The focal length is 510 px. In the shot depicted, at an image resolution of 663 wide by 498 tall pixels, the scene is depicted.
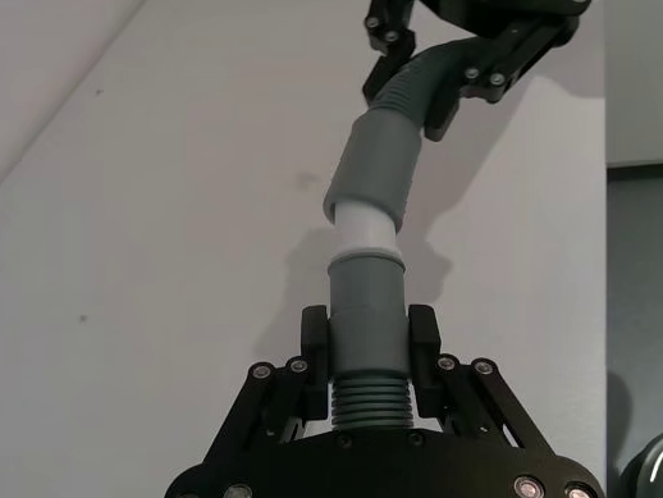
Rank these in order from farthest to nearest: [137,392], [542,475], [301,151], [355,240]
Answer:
[301,151] > [137,392] > [355,240] > [542,475]

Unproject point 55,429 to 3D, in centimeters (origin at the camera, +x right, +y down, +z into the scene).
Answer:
(-16.4, 10.7, 30.0)

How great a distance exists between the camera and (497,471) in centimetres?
11.4

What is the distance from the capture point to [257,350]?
31.3cm

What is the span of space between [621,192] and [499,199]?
3.851ft

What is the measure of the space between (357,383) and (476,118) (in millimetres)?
314

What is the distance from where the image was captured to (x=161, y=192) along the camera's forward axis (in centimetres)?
43.6

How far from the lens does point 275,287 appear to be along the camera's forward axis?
1.123 ft

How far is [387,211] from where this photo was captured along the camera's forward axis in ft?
0.595

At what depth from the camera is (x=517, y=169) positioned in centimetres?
36.8

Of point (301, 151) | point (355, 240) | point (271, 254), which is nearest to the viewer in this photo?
point (355, 240)

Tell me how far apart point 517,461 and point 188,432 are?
0.716ft

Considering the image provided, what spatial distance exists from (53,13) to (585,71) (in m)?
0.538

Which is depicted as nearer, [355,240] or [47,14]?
[355,240]

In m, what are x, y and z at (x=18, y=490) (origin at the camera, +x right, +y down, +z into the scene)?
(-0.173, 0.134, 0.278)

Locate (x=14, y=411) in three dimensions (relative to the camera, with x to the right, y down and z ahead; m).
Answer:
(-0.195, 0.100, 0.312)

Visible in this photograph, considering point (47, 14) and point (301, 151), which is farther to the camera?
point (47, 14)

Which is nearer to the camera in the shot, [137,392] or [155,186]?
[137,392]

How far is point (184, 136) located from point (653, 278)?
1.129 meters

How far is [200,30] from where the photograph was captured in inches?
24.16

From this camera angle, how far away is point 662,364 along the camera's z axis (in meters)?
1.022

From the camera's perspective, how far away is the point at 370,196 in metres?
0.181

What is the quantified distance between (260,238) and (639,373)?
0.988m
